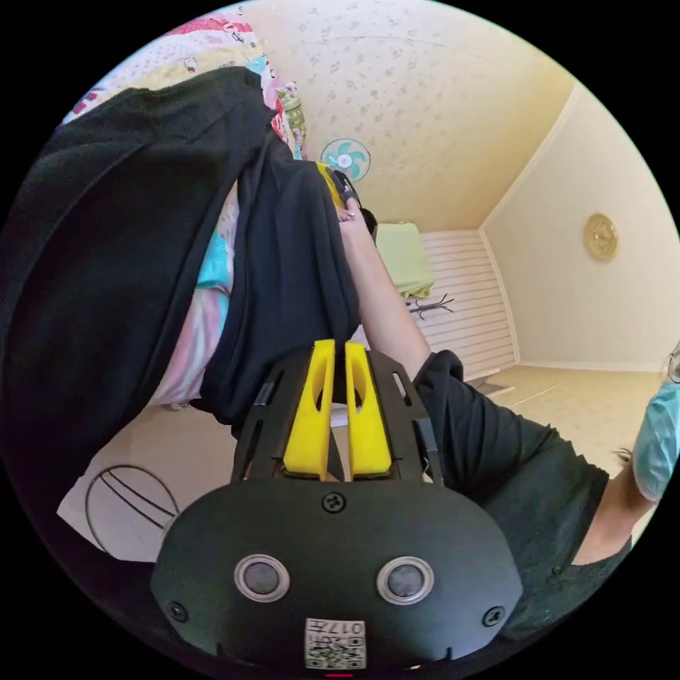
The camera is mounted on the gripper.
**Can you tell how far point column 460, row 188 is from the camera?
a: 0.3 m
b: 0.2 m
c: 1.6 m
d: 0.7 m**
c

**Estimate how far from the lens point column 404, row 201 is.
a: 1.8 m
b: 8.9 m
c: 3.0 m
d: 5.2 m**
a

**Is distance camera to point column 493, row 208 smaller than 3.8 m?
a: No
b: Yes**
b

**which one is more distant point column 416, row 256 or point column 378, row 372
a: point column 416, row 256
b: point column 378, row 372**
a

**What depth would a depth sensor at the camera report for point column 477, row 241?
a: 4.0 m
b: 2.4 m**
b

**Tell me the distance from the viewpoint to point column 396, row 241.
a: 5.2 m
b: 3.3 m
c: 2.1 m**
c

